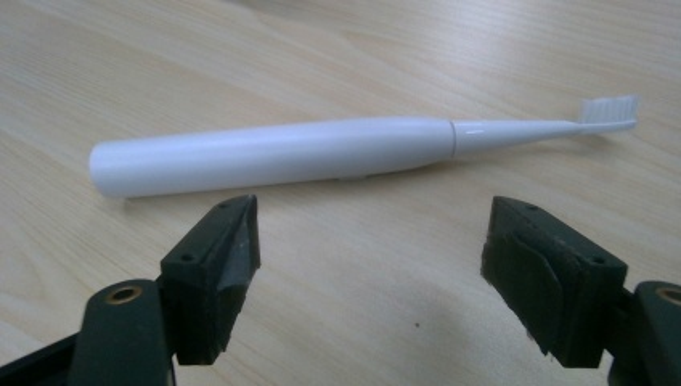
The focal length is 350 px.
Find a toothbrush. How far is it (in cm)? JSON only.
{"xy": [322, 151], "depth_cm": 14.5}
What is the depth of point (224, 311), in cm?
7.2
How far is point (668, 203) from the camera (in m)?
0.151
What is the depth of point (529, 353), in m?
0.123
